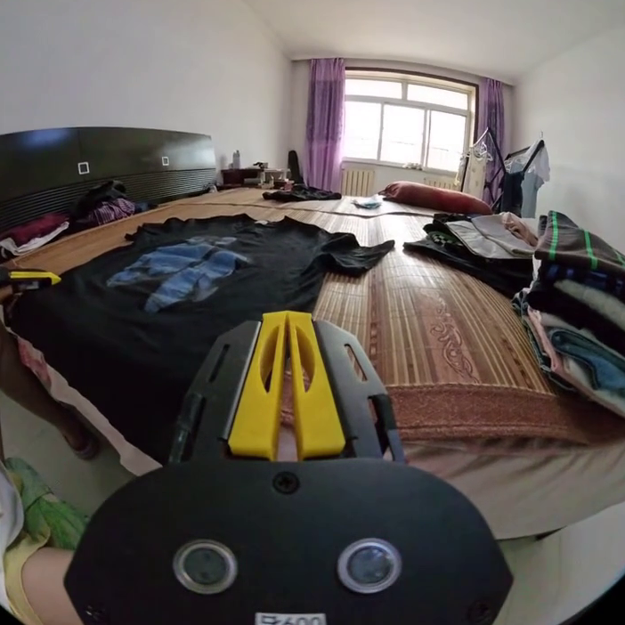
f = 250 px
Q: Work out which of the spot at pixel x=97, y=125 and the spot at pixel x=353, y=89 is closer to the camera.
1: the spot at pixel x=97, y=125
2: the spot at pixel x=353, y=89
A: 1
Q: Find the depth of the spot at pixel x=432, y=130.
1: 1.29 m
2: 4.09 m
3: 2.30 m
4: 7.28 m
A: 2
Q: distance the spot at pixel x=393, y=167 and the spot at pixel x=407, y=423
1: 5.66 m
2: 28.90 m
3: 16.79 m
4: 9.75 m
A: 1
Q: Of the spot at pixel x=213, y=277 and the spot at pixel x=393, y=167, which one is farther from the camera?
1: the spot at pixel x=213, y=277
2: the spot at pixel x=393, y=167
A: 2
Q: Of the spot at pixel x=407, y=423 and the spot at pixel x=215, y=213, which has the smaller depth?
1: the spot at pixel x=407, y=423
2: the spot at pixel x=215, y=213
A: 1
